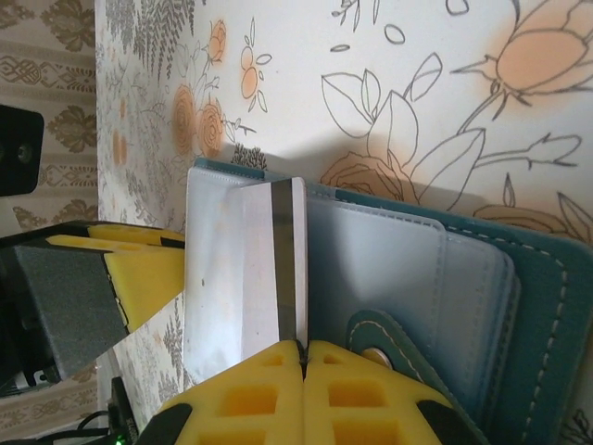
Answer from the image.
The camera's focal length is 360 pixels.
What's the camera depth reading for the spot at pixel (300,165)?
approximately 11.7 centimetres
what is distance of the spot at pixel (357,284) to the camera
approximately 9.0 centimetres
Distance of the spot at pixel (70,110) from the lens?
approximately 51.9 centimetres
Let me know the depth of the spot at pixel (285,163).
approximately 12.4 centimetres
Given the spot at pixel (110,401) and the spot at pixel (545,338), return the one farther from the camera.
the spot at pixel (110,401)
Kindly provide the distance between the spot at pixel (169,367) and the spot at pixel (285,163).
approximately 20.8 centimetres
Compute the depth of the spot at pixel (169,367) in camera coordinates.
approximately 26.2 centimetres
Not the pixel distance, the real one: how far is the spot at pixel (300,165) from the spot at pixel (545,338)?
approximately 8.0 centimetres
